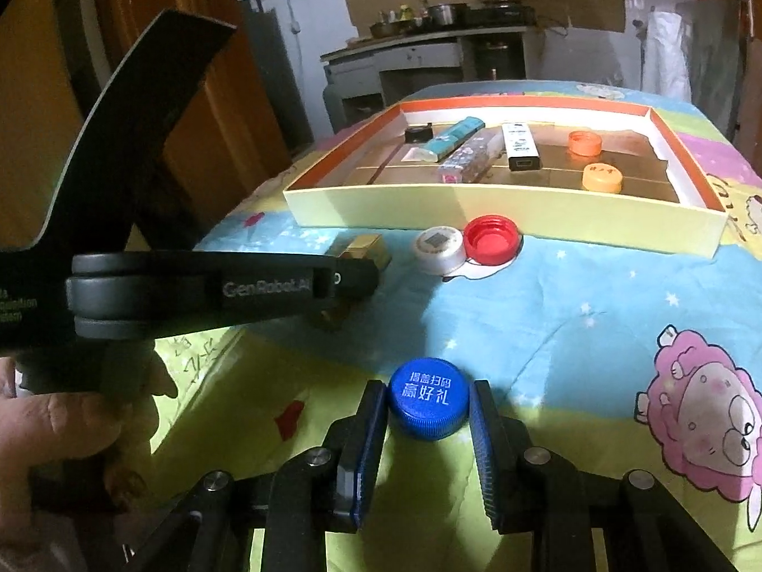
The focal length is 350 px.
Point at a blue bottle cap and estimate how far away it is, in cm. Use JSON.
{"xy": [429, 398], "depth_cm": 11.5}
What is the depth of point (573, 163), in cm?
24.8
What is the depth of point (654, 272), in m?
0.16
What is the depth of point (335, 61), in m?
1.63
